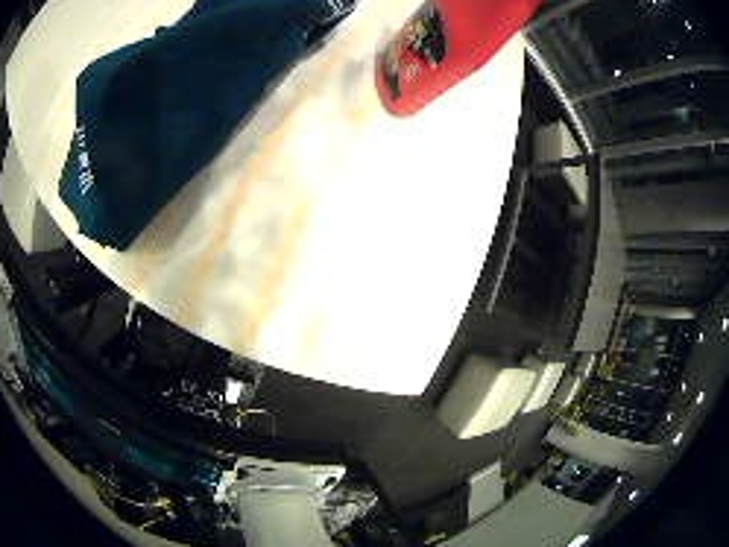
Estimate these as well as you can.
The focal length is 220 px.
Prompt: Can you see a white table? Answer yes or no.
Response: yes

